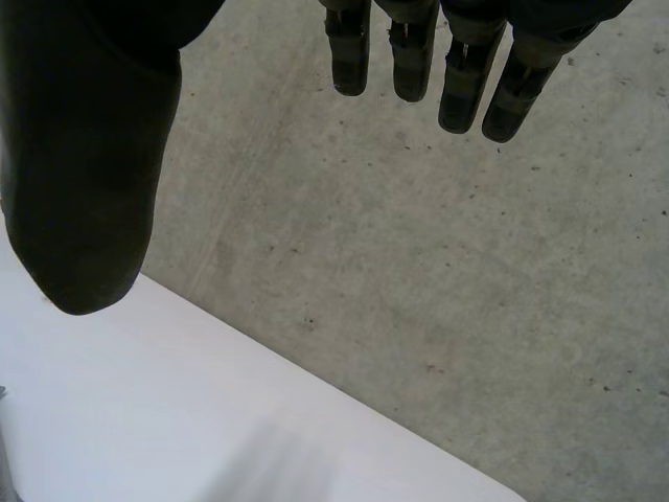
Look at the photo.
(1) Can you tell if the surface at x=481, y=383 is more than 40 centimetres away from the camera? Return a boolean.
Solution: True
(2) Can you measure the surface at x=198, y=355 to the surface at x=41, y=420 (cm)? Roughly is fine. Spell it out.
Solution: Twenty-two centimetres.
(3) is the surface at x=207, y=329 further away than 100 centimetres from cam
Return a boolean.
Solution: False
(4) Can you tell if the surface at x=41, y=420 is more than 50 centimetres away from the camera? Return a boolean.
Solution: False
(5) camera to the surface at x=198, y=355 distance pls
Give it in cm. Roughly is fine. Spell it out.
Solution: Fifty-six centimetres.
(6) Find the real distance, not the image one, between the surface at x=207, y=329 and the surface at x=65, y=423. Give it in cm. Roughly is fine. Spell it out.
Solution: Twenty-nine centimetres.
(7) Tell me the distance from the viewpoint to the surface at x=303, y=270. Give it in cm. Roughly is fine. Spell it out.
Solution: Sixty-seven centimetres.
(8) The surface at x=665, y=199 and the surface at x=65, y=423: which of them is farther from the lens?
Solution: The surface at x=665, y=199.
